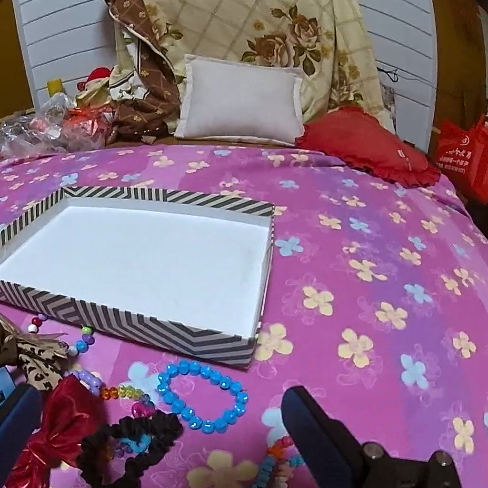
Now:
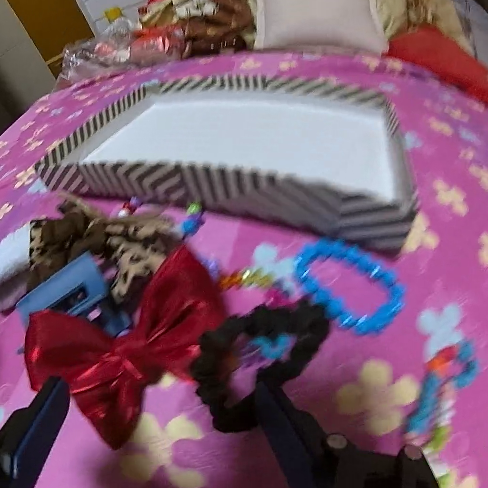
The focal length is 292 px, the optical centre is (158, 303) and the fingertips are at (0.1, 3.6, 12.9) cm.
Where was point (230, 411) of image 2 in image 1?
[108, 487]
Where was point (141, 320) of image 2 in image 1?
[43, 425]
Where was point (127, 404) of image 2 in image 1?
[38, 482]
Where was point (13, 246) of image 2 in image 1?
out of view
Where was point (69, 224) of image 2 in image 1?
out of view
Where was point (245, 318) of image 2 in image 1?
[115, 425]
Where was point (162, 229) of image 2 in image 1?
[59, 353]
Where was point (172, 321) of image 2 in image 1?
[63, 427]
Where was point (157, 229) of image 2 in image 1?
[55, 353]
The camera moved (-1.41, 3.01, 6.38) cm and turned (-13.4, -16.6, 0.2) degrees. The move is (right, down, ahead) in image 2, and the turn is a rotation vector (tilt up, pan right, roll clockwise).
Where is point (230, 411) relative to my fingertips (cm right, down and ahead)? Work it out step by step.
Same point in image 1: (108, 487)
Lens distortion: too large to triangulate
Depth ~ 11.6 cm
Right of the camera ~ 3.1 cm
Down from the camera ~ 4.6 cm
Offset = (right, down, depth) - fingertips = (3.1, 4.6, 11.6) - (0.1, 3.6, 12.9) = (3.0, 1.0, -1.3) cm
Between the fingers? maybe
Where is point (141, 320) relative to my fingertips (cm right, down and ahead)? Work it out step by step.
Same point in image 1: (43, 425)
Lens distortion: too large to triangulate
Depth ~ 14.2 cm
Right of the camera = (x - centre x) * depth / focal length = (141 - 158) * 14.2 / 292 = -0.8 cm
Down from the camera = (y - centre y) * depth / focal length = (320 - 303) * 14.2 / 292 = 0.8 cm
Offset = (right, down, depth) - fingertips = (-0.8, 0.8, 14.2) - (0.1, 3.6, 12.9) = (-0.9, -2.8, 1.3) cm
Between the fingers? no
